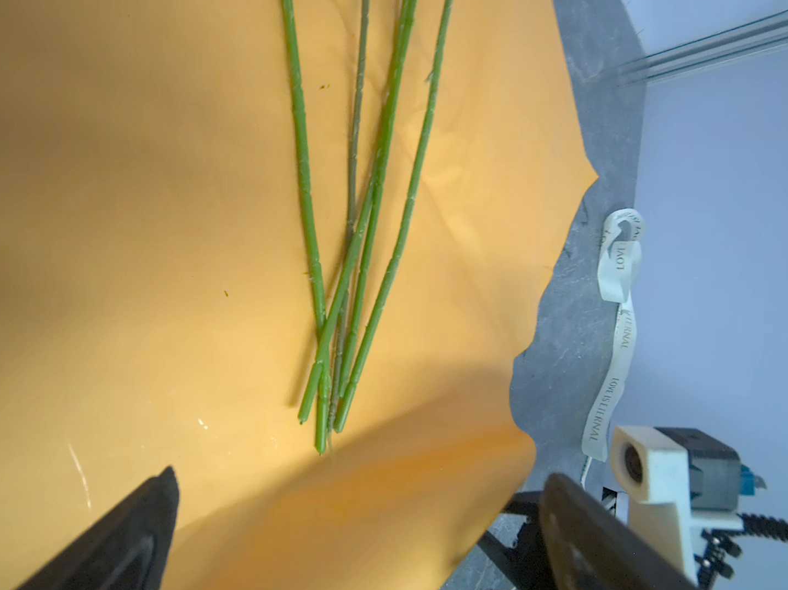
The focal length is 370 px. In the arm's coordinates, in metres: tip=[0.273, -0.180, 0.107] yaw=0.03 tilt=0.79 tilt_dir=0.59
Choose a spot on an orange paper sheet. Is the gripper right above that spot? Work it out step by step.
Orange paper sheet: pixel (66, 324)
Spot straight below the gripper: (199, 391)
Gap right in the image ≈ -0.047 m
Gap up in the image ≈ 0.034 m
Image right, in the arm's axes = (cos(yaw), sin(yaw)) = (cos(0.03), sin(0.03)) = (1.000, 0.030)
Image up, in the arm's axes = (-sin(yaw), cos(yaw)) = (-0.030, 1.000)
Move = gap right × image right + gap up × image up = -0.047 × (1.000, 0.030) + 0.034 × (-0.030, 1.000) = (-0.048, 0.033) m
Goal = tip + move = (0.273, -0.180) + (-0.048, 0.033) = (0.225, -0.147) m
Distance to move = √((-0.048)² + 0.033²) = 0.058 m
Lined up (within 0.02 m)? 0.058 ≥ 0.02, so no
